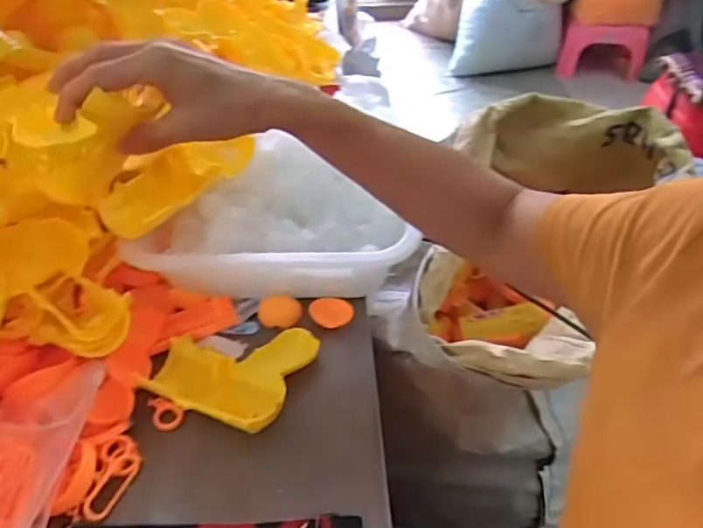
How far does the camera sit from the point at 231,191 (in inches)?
23.80

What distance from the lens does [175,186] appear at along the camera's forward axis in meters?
0.593

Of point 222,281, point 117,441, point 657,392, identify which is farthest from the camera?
point 222,281

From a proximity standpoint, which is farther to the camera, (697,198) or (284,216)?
(284,216)

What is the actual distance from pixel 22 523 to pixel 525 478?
1.961 feet

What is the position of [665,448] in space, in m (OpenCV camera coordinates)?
(0.141, 0.083, 0.255)

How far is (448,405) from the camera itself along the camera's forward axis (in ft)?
2.030

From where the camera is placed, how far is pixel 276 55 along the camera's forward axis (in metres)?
0.739

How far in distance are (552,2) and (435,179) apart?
2.495 meters

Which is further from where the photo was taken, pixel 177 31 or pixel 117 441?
pixel 177 31

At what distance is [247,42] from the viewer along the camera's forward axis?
0.710 m

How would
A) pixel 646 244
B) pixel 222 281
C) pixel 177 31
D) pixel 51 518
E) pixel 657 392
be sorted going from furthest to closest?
1. pixel 177 31
2. pixel 222 281
3. pixel 51 518
4. pixel 646 244
5. pixel 657 392

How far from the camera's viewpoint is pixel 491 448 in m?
0.678

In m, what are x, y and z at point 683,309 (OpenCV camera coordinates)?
(0.155, 0.021, 0.265)

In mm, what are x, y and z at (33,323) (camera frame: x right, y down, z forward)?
(-275, 52, 492)

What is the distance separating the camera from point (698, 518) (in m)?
0.227

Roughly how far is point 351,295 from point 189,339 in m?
0.169

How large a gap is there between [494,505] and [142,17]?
757mm

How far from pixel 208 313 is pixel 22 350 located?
16.3cm

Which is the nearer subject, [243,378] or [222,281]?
[243,378]

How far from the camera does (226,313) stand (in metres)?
0.571

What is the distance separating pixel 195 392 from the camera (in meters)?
0.502

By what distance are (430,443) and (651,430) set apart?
446 millimetres
